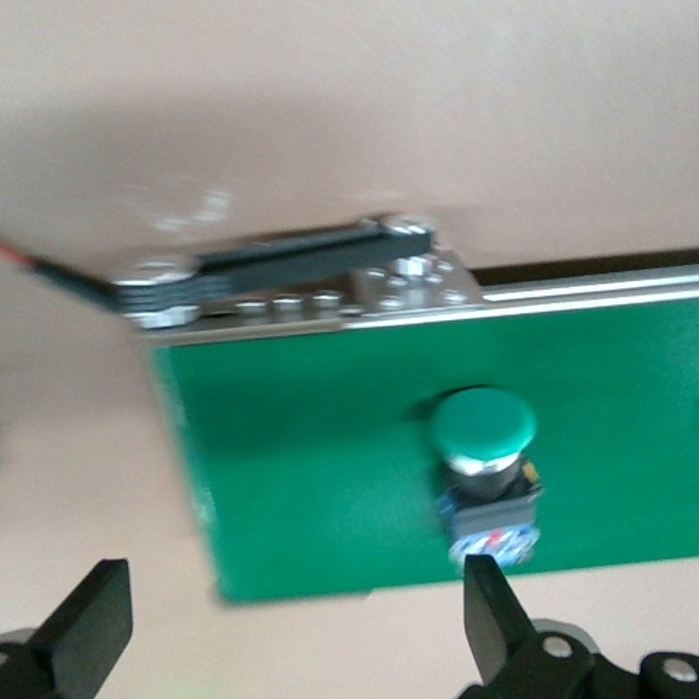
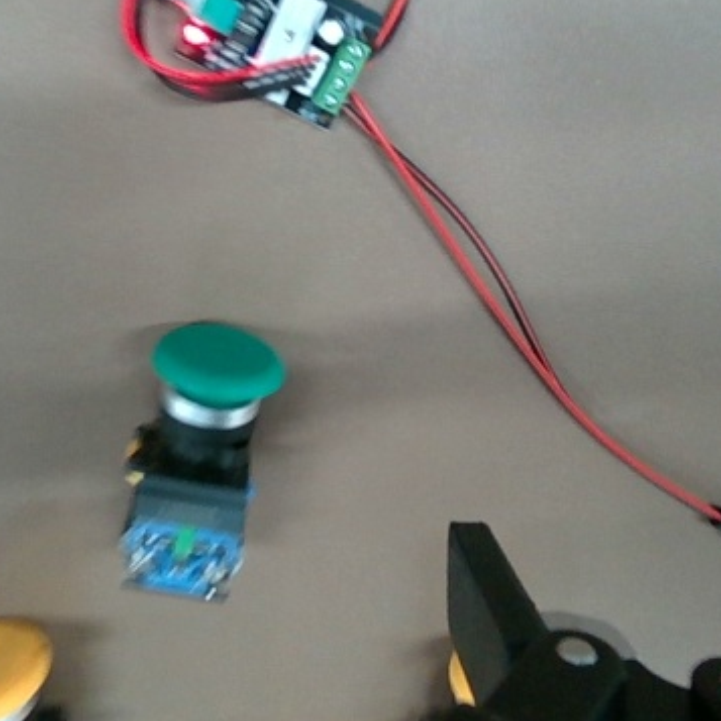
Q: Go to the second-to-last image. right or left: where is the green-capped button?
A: Right
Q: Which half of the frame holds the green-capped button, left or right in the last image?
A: Left
